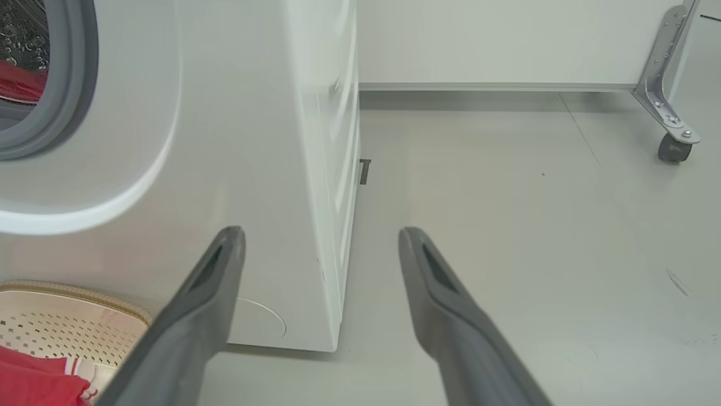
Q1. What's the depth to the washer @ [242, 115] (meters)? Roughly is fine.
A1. Approximately 0.24 m.

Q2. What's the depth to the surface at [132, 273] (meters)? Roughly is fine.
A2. Approximately 0.36 m.

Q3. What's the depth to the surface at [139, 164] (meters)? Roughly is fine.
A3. Approximately 0.29 m.

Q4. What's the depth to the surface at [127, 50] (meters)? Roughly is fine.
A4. Approximately 0.23 m.

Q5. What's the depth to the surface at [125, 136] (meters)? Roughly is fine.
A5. Approximately 0.27 m.

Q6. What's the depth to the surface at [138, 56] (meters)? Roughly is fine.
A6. Approximately 0.23 m.

